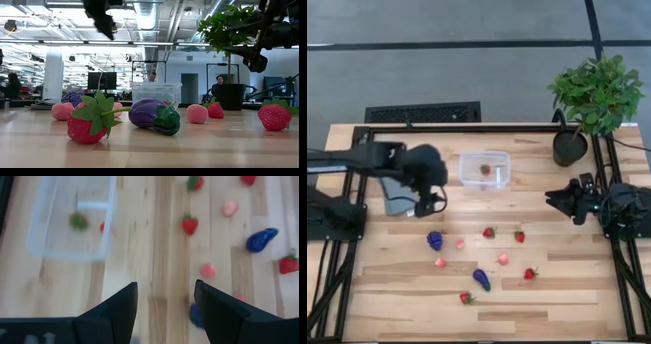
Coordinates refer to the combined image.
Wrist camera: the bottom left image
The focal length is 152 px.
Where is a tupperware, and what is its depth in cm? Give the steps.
Position in the image: (70, 223)
Edge pixels: (33, 211), (112, 220)
Apparent size = √((112 - 33)² + (220 - 211)²) = 80 px
Actual size ≈ 17.1 cm
Depth = focal length · actual size / apparent size = 152 · 17.1 / 80 = 32.5 cm
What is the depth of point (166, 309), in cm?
29.4
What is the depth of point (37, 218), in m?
0.321
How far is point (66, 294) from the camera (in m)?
0.295
